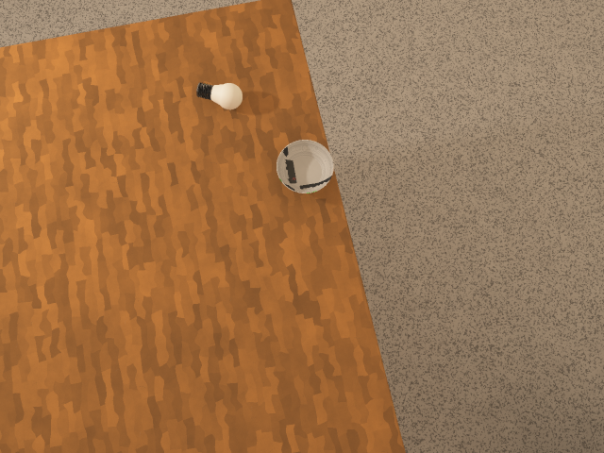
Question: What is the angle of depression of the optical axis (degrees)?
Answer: 75 degrees

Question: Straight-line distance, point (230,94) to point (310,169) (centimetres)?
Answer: 17.8 centimeters

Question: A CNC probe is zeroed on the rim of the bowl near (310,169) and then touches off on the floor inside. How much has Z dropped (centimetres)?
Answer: 2.5 centimeters

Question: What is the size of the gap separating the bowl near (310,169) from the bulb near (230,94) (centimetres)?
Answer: 11.3 centimeters

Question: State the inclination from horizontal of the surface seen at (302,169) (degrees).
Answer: 0 degrees

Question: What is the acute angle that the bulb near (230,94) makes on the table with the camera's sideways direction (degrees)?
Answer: 13 degrees

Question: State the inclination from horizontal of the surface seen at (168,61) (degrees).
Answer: 0 degrees

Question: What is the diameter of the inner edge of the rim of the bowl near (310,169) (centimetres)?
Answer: 9.0 centimeters

